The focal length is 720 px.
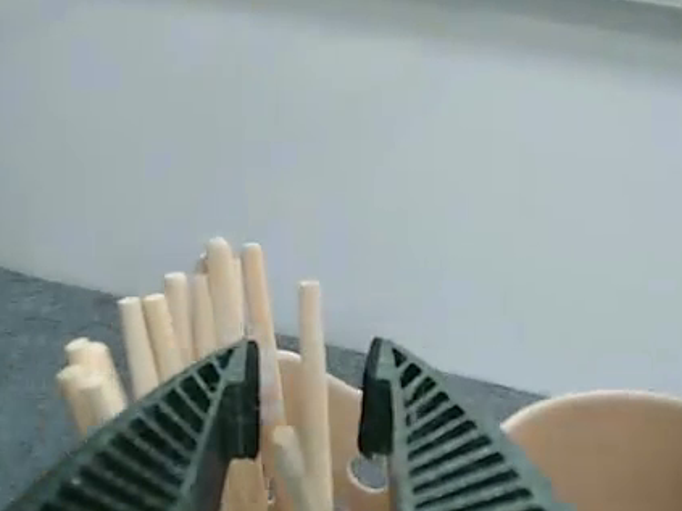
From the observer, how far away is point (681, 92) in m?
0.37

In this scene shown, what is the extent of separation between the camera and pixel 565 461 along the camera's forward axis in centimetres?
15.6

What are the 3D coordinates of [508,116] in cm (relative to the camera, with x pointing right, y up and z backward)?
(9.1, 7.5, -39.5)

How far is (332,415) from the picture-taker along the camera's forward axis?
0.20 meters

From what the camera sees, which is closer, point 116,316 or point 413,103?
point 413,103

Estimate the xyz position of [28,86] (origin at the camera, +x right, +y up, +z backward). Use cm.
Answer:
(-19.9, 10.8, -45.2)

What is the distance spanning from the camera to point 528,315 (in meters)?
0.45

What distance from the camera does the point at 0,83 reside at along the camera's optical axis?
17.93 inches

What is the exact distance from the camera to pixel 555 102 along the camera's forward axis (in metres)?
0.39

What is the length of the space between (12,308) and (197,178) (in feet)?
0.50

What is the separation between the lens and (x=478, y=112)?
0.40 m

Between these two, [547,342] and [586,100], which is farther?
[547,342]

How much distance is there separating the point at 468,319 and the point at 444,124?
126mm

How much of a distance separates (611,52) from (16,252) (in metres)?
0.41

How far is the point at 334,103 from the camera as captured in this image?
1.357ft

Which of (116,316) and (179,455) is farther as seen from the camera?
(116,316)

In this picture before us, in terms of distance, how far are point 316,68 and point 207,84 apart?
69 millimetres

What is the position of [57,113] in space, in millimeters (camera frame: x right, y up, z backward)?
(-182, 91, -457)

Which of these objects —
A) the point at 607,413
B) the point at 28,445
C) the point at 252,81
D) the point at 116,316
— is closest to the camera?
the point at 607,413

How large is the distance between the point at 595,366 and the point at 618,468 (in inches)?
12.08

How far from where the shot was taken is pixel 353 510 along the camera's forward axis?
193 mm

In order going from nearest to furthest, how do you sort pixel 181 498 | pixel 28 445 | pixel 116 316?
pixel 181 498, pixel 28 445, pixel 116 316

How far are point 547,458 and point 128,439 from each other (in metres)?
0.09
